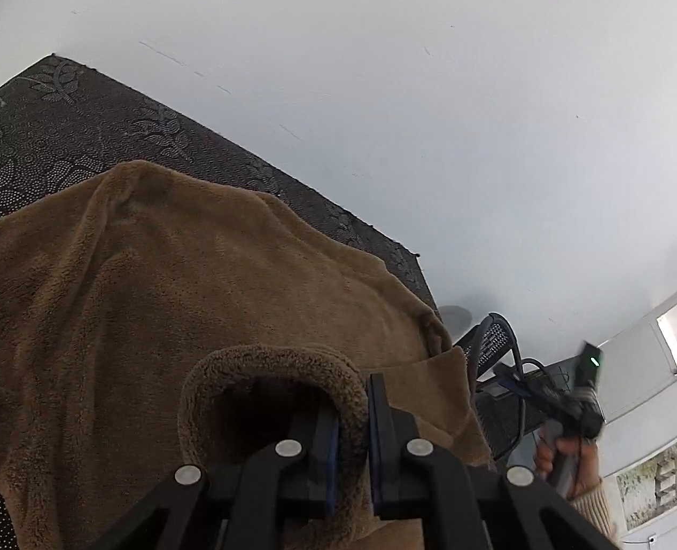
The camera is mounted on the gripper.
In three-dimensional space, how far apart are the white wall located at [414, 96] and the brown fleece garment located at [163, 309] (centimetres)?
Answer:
It's about 39.2 centimetres.
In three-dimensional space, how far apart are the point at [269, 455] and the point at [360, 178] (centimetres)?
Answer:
It's about 47.0 centimetres.
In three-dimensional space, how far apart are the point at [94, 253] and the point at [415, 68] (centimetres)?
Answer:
It's about 40.0 centimetres.
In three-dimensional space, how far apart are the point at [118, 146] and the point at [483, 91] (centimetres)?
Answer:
It's about 45.7 centimetres.
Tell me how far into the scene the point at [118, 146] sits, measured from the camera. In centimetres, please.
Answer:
The point at [118, 146] sits about 24.4 centimetres away.
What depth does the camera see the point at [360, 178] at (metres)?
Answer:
I'd say 0.495 metres.
